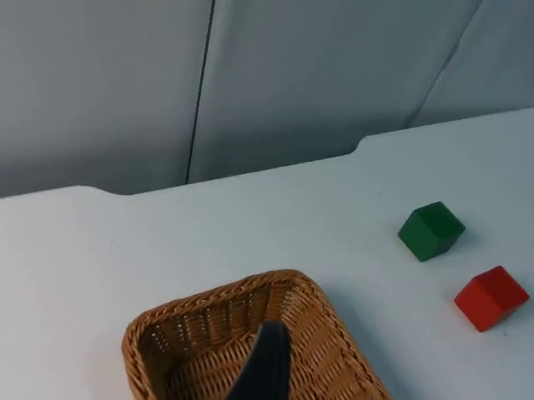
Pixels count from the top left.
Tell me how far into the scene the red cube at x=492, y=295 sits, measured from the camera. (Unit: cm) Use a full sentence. The red cube at x=492, y=295 lies at roughly 59.1 cm from the camera.
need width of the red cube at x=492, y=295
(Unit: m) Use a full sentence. The width of the red cube at x=492, y=295 is 0.071 m.
